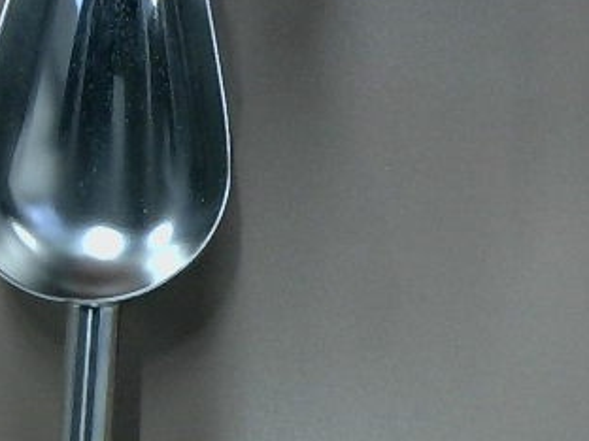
the point at (151,6) camera range (cm) = 35
d(the point at (151,6), the point at (504,251)) (cm) = 17
range to the point at (235,228) (cm) = 36
sensor-to-point at (414,55) distance (cm) = 36
